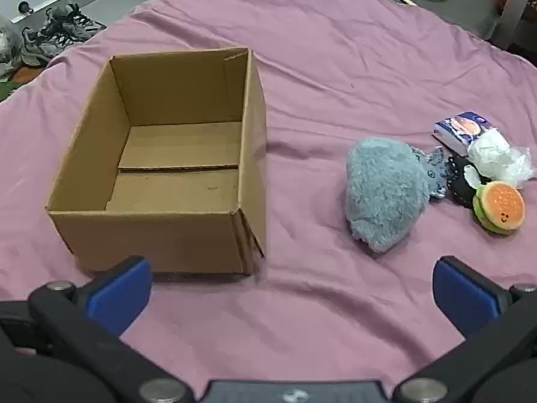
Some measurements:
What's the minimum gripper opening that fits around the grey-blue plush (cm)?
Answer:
Around 6.9cm
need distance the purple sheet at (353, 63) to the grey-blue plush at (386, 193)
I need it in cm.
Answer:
Around 28.3cm
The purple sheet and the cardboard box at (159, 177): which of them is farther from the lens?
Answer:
The purple sheet
